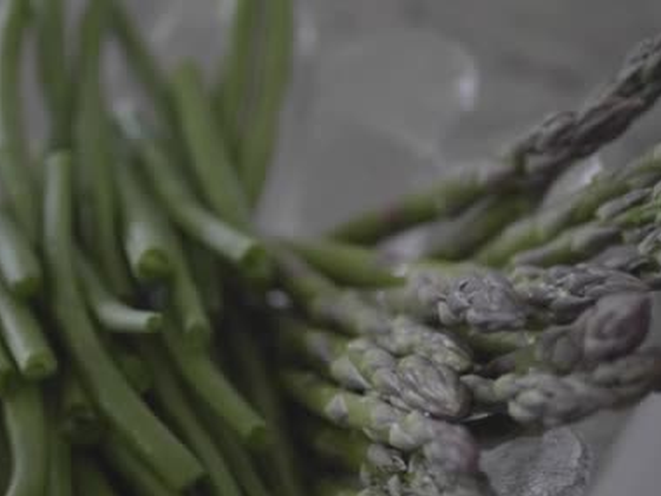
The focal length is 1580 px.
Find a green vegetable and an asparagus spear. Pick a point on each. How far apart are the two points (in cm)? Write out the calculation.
Green vegetable: at (94, 352), depth ~ 34.1 cm
Asparagus spear: at (550, 136), depth ~ 35.0 cm
Gap in the image plane ~ 11.1 cm
Depth gap = 35.0 - 34.1 = 0.9 cm
Total distance = sqrt(gap in the image plane**2 + depth gap**2) = sqrt(11.1**2 + 0.9**2) = 11.1 cm
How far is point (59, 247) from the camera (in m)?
0.357
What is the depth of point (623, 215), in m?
0.328
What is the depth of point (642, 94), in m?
0.336
